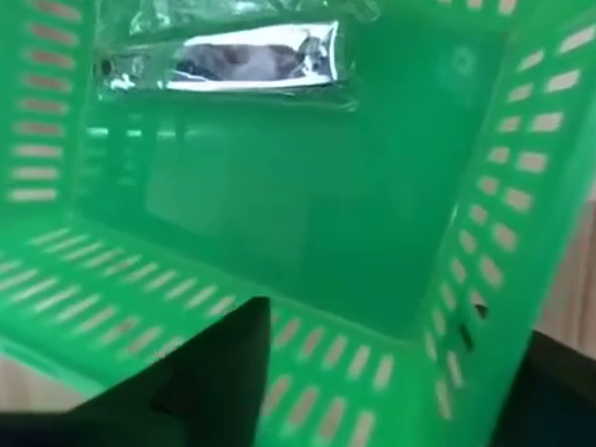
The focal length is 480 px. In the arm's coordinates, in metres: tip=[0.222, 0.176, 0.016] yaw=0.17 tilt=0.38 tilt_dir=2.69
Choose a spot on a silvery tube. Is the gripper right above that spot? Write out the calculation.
Silvery tube: pixel (221, 58)
Spot straight below the gripper: (386, 288)
Error right in the image ≈ -0.049 m
Error up in the image ≈ 0.065 m
Image right, in the arm's axes = (cos(yaw), sin(yaw)) = (cos(0.17), sin(0.17)) = (0.986, 0.169)
Image up, in the arm's axes = (-sin(yaw), cos(yaw)) = (-0.169, 0.986)
Move = error right × image right + error up × image up = -0.049 × (0.986, 0.169) + 0.065 × (-0.169, 0.986) = (-0.059, 0.056) m
New position = tip + move = (0.222, 0.176) + (-0.059, 0.056) = (0.163, 0.232) m
Distance to move = √((-0.059)² + 0.056²) = 0.081 m
Lined up (within 0.02 m)? 0.081 ≥ 0.02, so no
